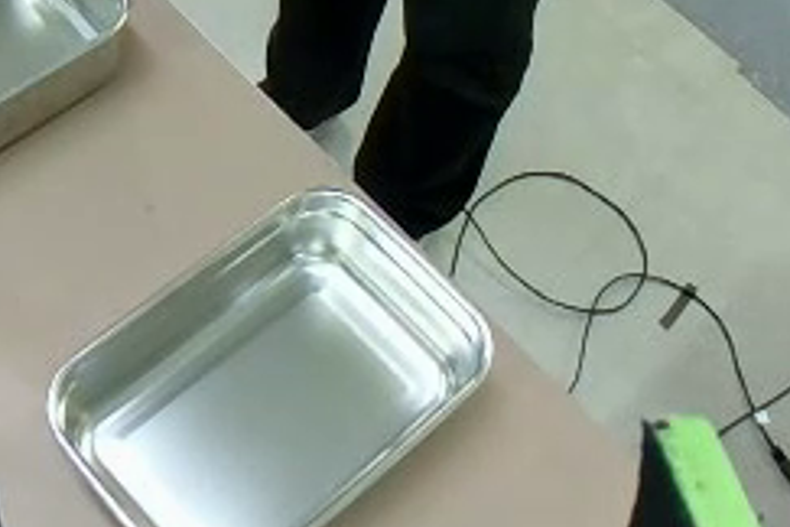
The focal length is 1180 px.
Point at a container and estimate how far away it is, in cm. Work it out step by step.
Pixel: (235, 414)
Edge pixels: (114, 510), (424, 262)
Apparent size = sqrt((424 - 114)^2 + (510 - 262)^2) = 397 px
Real size: about 18.7 cm
Depth = focal length * real size / apparent size = 1180 * 18.7 / 397 = 55.6 cm
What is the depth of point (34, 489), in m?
0.529
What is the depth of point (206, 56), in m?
0.674
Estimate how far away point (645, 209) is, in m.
1.708
